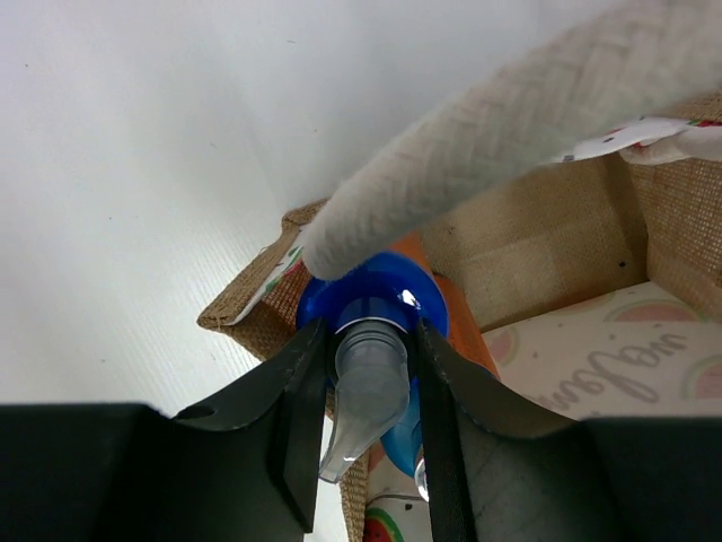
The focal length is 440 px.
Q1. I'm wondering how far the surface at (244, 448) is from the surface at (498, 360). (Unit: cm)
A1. Straight line: 23.8 centimeters.

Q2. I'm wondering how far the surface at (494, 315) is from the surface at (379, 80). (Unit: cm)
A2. Straight line: 16.9 centimeters.

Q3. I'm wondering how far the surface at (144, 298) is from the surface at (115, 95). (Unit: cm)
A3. Straight line: 13.6 centimeters.

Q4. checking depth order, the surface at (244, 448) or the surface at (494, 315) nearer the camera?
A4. The surface at (244, 448), by the look of it.

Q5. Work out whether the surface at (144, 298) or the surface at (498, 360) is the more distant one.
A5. Farther: the surface at (144, 298)

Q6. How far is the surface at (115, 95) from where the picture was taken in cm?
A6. Its depth is about 27.3 centimeters.

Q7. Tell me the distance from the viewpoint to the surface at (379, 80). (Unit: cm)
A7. Roughly 26.4 centimeters.

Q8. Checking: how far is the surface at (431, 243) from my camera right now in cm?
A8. About 28.9 centimeters.

